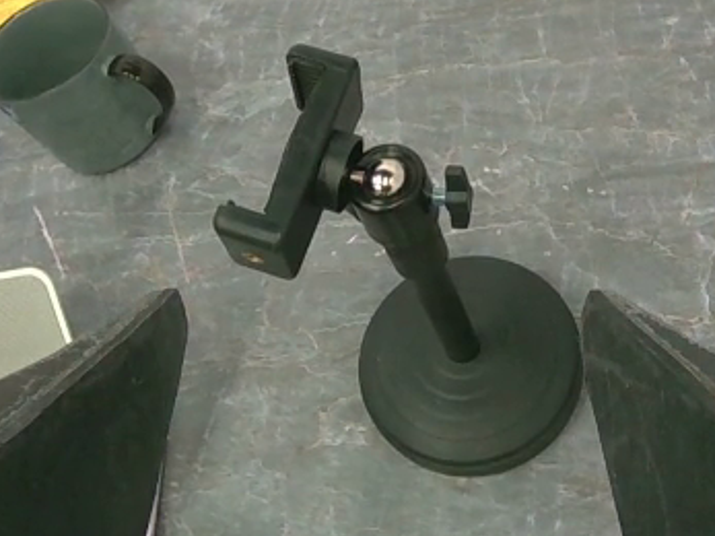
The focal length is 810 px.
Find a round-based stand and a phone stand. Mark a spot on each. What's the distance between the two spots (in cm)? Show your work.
Round-based stand: pixel (474, 417), depth ≈ 37.5 cm
Phone stand: pixel (470, 370), depth ≈ 38.7 cm
Offset across the image ≈ 2.0 cm
Depth offset = 38.7 - 37.5 = 1.2 cm
Straight-line distance = sqrt(offset across the image^2 + depth offset^2) = sqrt(2.0^2 + 1.2^2) = 2.3 cm
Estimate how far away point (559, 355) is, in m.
0.385
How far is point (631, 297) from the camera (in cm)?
40.6
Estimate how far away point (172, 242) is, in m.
0.497
